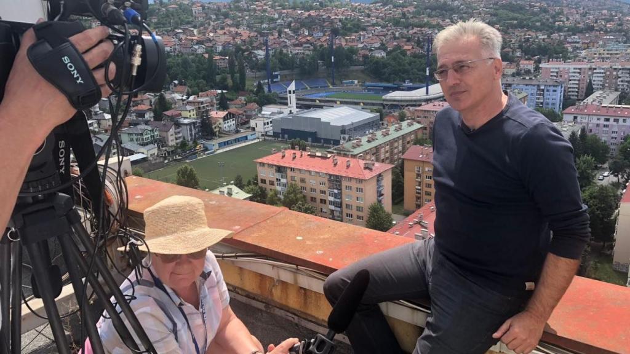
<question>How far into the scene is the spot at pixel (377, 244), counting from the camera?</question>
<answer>around 244.8 centimeters</answer>
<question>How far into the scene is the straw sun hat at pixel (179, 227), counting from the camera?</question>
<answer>around 228.8 centimeters</answer>
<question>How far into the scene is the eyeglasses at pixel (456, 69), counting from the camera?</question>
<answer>around 233.1 centimeters</answer>
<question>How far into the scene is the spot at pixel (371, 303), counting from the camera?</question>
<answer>around 236.8 centimeters</answer>
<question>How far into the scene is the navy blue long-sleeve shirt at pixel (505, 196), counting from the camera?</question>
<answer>around 228.6 centimeters</answer>
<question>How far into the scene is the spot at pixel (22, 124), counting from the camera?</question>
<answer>around 209.3 centimeters</answer>
